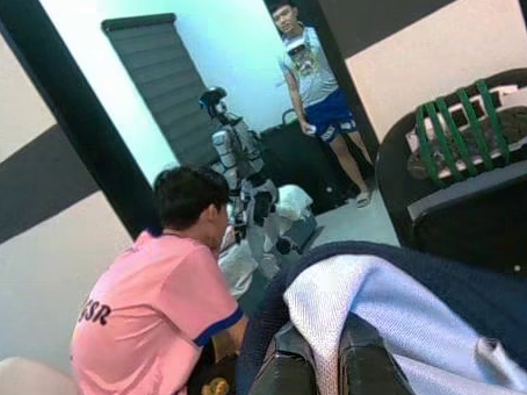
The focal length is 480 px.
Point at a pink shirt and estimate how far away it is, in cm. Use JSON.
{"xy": [159, 303], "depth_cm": 100.8}
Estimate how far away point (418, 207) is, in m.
0.997
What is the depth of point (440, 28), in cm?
88.9
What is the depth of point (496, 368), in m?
0.100
